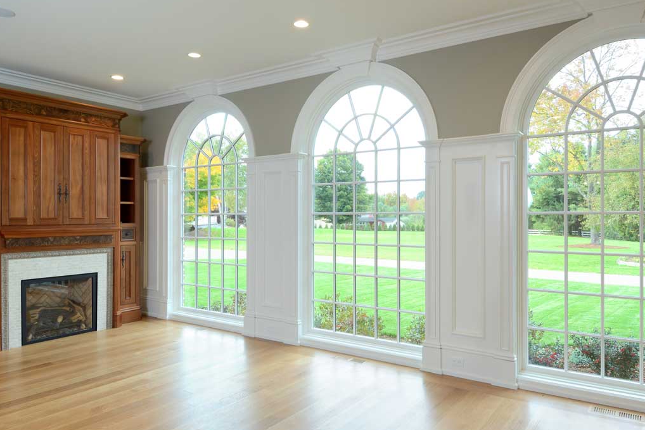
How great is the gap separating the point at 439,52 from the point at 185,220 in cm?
394

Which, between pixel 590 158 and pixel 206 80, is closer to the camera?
pixel 590 158

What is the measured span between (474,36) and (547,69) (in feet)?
2.19

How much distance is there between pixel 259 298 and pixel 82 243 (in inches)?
87.6

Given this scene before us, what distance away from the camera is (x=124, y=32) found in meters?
4.24

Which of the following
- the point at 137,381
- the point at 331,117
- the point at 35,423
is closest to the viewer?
the point at 35,423

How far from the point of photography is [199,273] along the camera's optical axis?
6.34 metres

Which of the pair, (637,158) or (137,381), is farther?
(137,381)

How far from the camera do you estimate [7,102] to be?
16.8 ft

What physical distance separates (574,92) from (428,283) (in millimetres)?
1949

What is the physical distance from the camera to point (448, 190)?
13.4 ft

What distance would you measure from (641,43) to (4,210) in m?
5.91

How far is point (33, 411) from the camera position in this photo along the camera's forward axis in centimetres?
343

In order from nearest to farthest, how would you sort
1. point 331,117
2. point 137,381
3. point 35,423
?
point 35,423
point 137,381
point 331,117

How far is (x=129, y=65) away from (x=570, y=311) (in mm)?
4850

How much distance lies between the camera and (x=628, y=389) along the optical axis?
11.1 feet

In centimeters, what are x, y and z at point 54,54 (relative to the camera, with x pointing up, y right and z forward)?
(158, -263, 484)

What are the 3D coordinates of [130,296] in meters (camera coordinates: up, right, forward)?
(-1.08, -2.52, 6.44)

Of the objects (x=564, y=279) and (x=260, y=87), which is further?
(x=260, y=87)

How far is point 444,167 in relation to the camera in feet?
13.5

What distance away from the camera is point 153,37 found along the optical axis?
4.35 metres

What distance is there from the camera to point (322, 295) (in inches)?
202

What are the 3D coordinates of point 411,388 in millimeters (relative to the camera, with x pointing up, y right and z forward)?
(-1374, 709, 3767)
